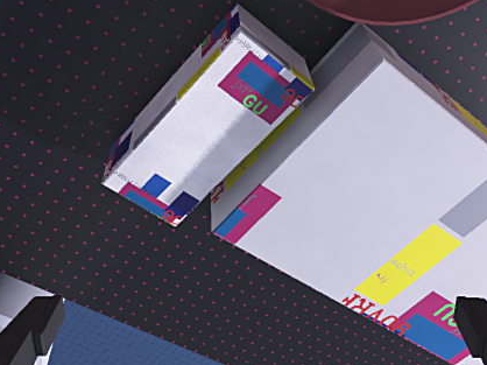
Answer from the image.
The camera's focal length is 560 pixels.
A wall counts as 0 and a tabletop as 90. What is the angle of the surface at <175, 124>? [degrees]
approximately 90 degrees
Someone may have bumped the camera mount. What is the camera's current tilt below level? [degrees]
approximately 53 degrees
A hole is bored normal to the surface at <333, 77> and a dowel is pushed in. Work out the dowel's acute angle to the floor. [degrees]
approximately 0 degrees
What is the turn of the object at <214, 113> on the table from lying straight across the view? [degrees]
approximately 49 degrees
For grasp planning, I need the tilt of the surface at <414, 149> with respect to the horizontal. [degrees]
approximately 0 degrees
